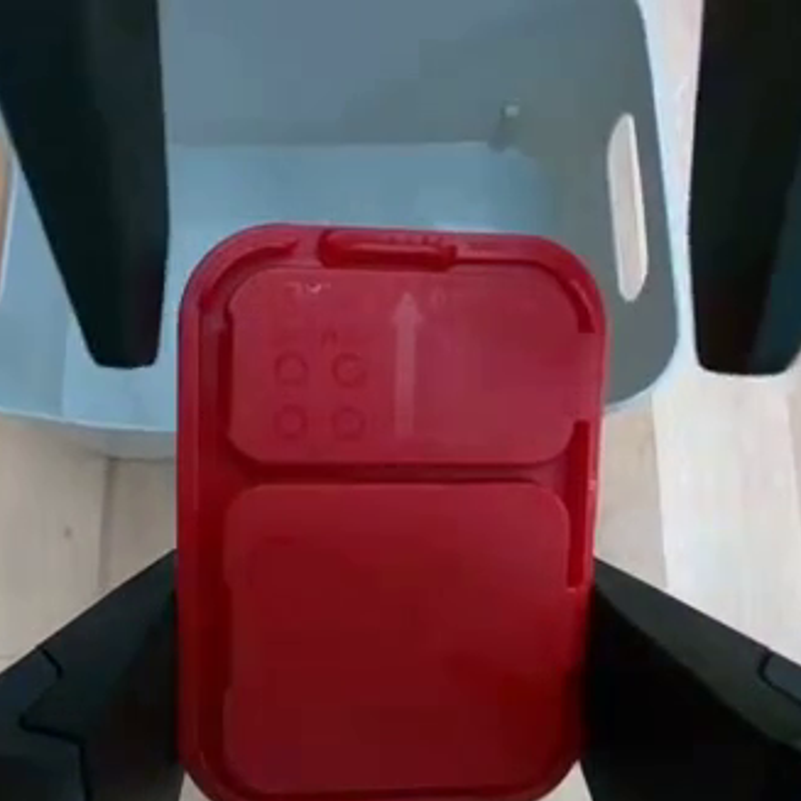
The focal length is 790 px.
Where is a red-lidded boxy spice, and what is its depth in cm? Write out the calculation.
Position in the image: (380, 513)
Edges: (177, 520), (591, 530)
Size in pixels = √((591 - 177)² + (530 - 520)²) = 414 px
Actual size ≈ 4.5 cm
Distance from the camera = focal length · actual size / size in pixels = 790 · 4.5 / 414 = 8.6 cm
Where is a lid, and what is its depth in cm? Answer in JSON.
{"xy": [204, 662], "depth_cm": 8.3}
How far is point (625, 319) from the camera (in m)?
0.225
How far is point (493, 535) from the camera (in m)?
0.085
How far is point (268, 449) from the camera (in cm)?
8.2
